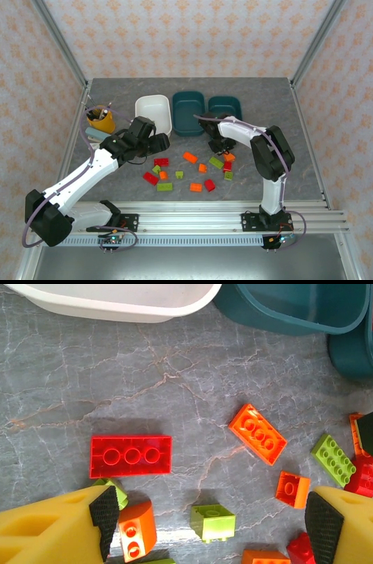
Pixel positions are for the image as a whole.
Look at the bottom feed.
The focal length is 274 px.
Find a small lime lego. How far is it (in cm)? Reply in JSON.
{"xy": [212, 521], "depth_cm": 23.7}
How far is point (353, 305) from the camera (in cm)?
28.3
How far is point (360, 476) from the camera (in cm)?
33.3
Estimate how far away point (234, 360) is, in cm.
28.6
